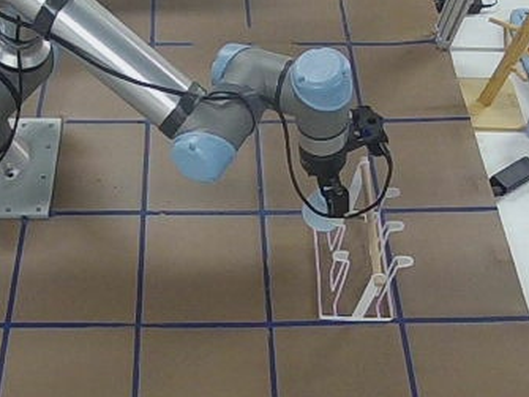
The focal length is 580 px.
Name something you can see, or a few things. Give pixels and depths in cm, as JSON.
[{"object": "wooden mug tree stand", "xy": [498, 102], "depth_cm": 140.1}, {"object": "black power adapter", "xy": [512, 176], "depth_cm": 128.3}]
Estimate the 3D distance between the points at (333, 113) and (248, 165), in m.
0.469
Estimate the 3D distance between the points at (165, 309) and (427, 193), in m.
0.586
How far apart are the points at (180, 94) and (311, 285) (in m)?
0.511
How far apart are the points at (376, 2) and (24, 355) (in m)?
1.208
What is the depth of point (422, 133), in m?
1.270
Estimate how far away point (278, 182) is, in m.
1.212
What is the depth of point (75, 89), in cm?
134.2
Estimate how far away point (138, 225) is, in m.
1.164
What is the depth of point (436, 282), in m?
1.095
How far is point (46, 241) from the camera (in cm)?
115.0
